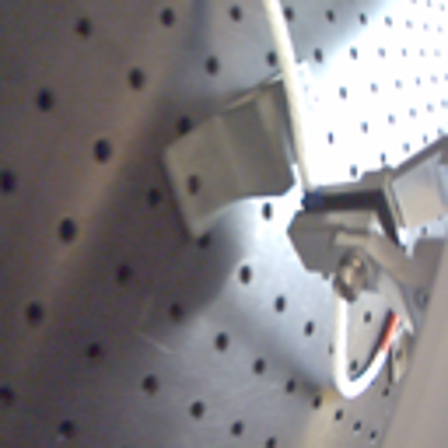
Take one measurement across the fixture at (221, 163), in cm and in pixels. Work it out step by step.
Actual size ~ 4.5 cm
Edge pixels: (174, 187), (286, 131)
Size in pixels = sqrt((286 - 174)**2 + (187 - 131)**2) = 125 px
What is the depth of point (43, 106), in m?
0.120
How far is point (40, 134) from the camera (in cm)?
11.2
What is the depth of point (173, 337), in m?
0.142
